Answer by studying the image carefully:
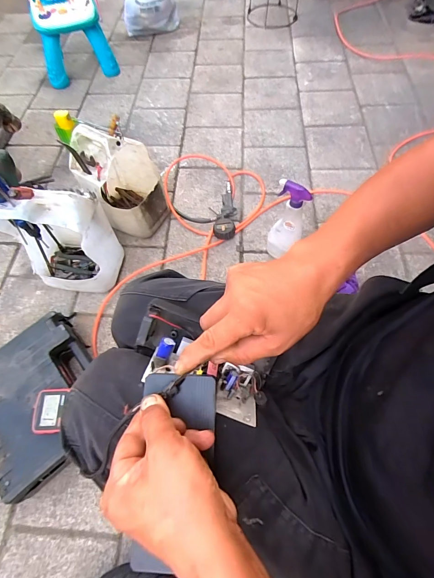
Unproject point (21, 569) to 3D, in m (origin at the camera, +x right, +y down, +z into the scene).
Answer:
(-0.402, 0.572, 0.651)

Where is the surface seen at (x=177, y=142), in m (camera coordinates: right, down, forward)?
(-0.163, -0.597, 1.229)

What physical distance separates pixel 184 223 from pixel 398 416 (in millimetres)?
893

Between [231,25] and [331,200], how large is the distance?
4.122 feet

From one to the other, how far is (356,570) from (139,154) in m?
0.990

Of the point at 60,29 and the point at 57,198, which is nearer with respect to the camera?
the point at 57,198

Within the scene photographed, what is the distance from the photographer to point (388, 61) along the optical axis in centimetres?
144.2

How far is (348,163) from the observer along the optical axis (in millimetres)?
1174

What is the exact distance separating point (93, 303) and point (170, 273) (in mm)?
512

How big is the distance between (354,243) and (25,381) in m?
0.749

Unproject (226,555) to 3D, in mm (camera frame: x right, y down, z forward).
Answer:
(6, 178, 217)

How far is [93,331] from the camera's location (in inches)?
34.95

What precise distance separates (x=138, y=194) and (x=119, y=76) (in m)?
0.716

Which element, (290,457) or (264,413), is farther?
(264,413)

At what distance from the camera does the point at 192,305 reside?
422 mm

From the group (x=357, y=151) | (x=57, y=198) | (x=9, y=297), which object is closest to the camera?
(x=57, y=198)

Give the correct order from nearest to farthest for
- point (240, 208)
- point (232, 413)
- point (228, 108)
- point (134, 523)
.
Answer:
1. point (134, 523)
2. point (232, 413)
3. point (240, 208)
4. point (228, 108)

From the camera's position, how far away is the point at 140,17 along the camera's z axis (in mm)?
1439

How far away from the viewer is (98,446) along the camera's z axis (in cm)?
34.1

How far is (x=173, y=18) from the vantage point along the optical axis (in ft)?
4.979

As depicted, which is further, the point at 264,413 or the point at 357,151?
the point at 357,151

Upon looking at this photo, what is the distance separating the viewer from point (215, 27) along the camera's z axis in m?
1.609

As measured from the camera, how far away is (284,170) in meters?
1.185
